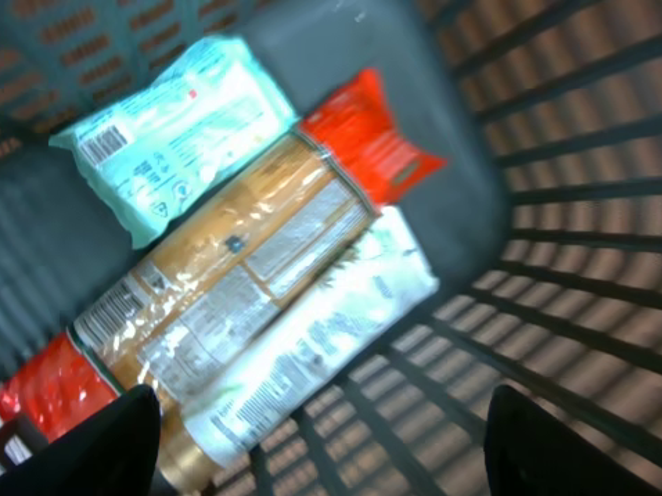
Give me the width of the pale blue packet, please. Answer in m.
0.067 meters
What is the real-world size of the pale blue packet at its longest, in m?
0.125 meters
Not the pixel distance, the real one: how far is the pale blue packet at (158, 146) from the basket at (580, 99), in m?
0.243 meters
